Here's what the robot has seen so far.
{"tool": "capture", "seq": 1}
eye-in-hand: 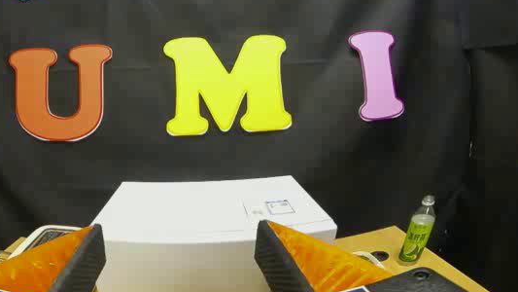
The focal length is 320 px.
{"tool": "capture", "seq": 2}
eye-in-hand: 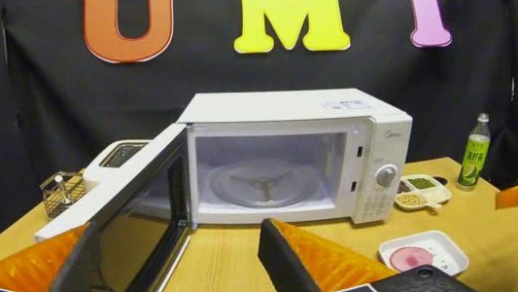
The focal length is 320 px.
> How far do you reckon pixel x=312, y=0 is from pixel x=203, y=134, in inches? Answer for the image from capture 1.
21.0 inches
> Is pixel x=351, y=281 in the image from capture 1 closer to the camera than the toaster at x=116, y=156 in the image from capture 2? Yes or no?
Yes
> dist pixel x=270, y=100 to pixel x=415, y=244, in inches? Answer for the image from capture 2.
16.6 inches
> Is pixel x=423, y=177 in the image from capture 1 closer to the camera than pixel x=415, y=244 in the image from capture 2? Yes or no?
No
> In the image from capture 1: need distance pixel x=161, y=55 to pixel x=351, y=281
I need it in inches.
29.9 inches
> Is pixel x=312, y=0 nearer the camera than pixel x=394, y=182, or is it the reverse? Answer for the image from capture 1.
Pixel x=312, y=0
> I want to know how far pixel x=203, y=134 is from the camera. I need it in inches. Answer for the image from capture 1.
31.3 inches
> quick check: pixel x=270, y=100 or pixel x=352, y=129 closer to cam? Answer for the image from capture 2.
Pixel x=352, y=129
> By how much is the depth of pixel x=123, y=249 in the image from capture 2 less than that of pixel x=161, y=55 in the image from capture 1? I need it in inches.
17.5 inches
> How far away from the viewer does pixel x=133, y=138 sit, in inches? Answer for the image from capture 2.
31.6 inches
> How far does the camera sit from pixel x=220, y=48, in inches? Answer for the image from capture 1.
30.2 inches
